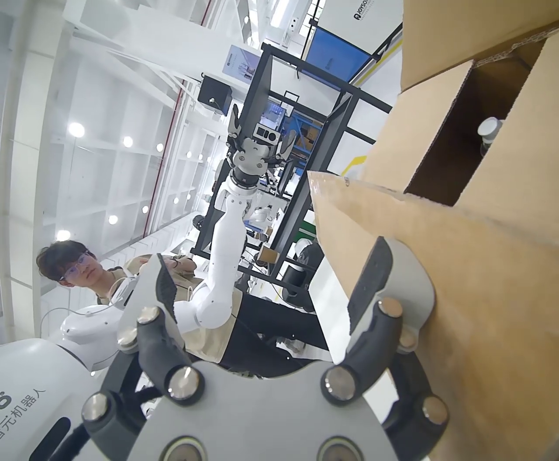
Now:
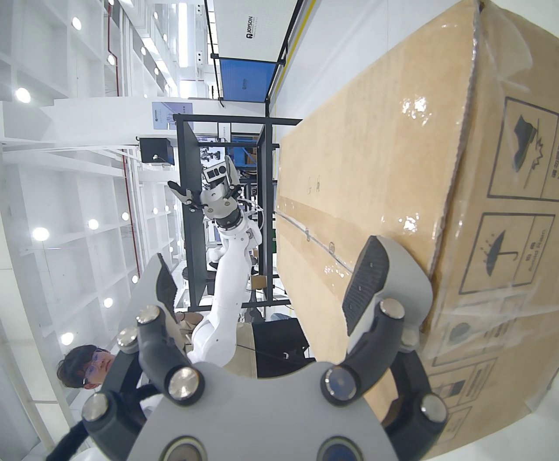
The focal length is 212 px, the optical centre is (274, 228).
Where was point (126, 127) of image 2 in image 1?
[197, 59]
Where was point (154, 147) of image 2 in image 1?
[215, 90]
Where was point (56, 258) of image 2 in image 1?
[83, 157]
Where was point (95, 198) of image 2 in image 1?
[139, 118]
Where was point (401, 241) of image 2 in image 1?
moved
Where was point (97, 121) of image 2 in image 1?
[171, 44]
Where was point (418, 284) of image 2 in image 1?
moved
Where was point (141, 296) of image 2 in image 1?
on the gripper
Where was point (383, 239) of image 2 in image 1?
moved
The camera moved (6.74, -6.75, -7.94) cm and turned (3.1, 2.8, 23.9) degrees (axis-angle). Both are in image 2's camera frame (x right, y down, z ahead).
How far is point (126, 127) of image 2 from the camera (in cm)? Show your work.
In image 1: (197, 59)
Lens distortion: too large to triangulate
Depth by eye ≈ 299.5 cm
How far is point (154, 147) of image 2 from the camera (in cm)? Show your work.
In image 1: (215, 90)
Lens distortion: too large to triangulate
Depth by eye ≈ 304.7 cm
